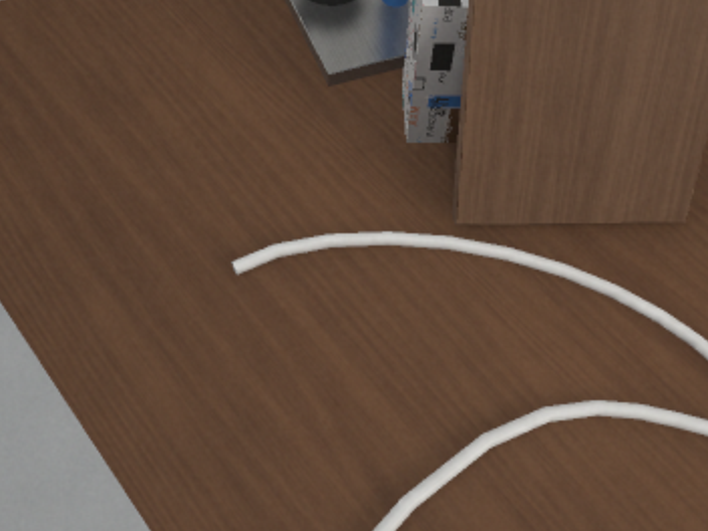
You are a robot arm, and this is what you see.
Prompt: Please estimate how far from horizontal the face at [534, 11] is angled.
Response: 63°

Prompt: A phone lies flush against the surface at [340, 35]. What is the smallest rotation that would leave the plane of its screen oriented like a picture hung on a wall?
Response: 90°

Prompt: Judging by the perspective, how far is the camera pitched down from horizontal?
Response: 59°

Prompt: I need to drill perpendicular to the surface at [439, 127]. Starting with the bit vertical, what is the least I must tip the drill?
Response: 90°

